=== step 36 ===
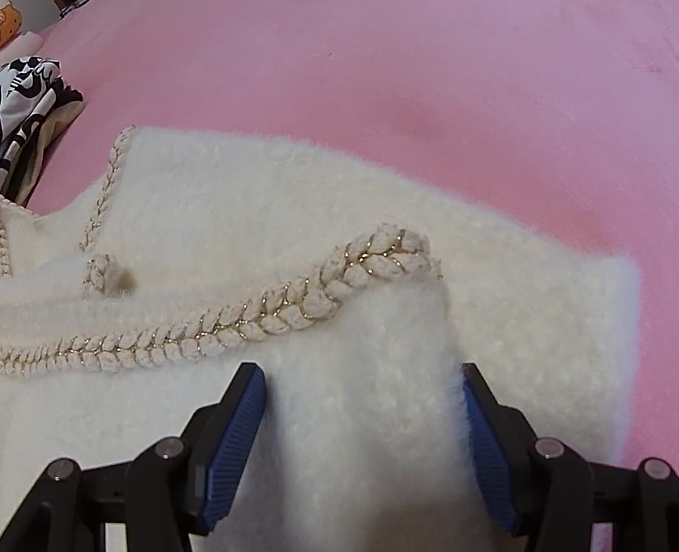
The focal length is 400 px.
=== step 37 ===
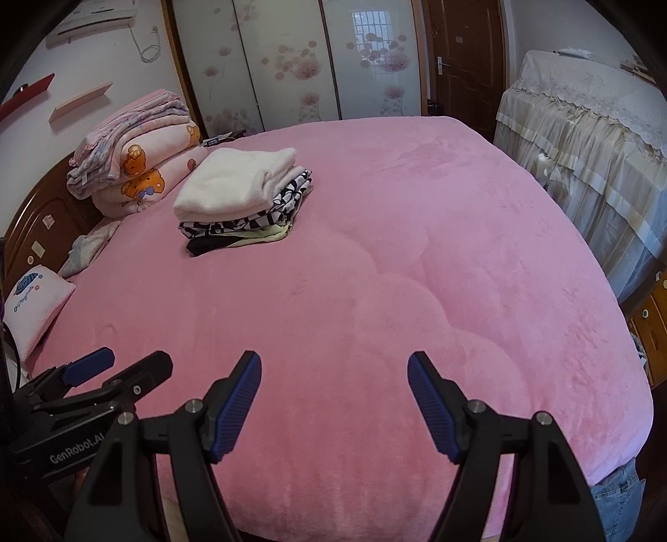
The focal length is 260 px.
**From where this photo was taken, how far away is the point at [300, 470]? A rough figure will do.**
~25 cm.

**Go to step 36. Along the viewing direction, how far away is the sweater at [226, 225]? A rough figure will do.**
~17 cm.

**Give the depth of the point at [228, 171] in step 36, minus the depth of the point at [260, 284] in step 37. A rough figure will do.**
-28 cm.

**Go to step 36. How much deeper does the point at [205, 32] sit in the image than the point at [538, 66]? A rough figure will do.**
~15 cm.

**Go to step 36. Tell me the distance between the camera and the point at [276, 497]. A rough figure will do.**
~11 cm.

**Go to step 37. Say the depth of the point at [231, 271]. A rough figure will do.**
~50 cm.

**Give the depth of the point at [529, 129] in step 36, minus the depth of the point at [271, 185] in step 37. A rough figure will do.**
-39 cm.

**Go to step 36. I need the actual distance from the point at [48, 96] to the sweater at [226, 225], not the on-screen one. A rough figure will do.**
~33 cm.

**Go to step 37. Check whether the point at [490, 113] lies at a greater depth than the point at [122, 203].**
Yes.

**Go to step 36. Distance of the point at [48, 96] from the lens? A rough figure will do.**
~29 cm.

